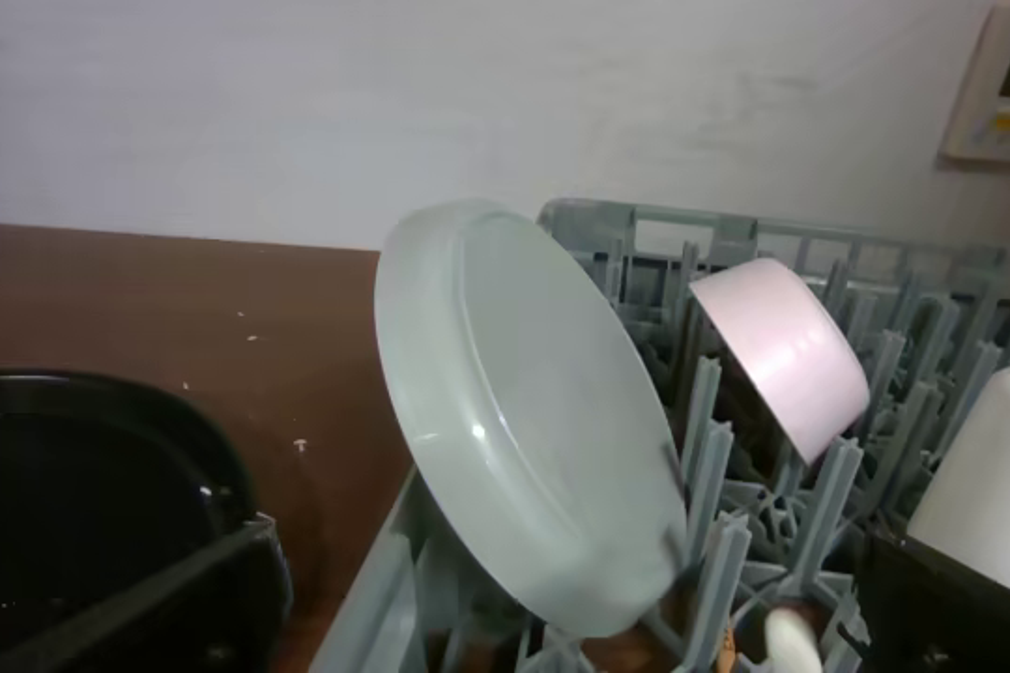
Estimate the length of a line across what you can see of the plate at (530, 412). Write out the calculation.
Physical size ≈ 15.9 cm
Opposite edges: (431, 207), (630, 624)
Apparent size = √((630 − 431)² + (624 − 207)²) = 462 px
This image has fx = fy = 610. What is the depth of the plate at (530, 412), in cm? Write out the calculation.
Depth = focal length × physical size ÷ apparent size = 610 × 15.9 ÷ 462 = 21.0 cm
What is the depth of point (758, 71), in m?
0.534
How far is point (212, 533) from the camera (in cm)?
29.8
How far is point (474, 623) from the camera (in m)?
0.255
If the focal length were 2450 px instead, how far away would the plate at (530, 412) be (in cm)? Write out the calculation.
Depth = focal length × physical size ÷ apparent size = 2450 × 15.9 ÷ 462 = 84.3 cm
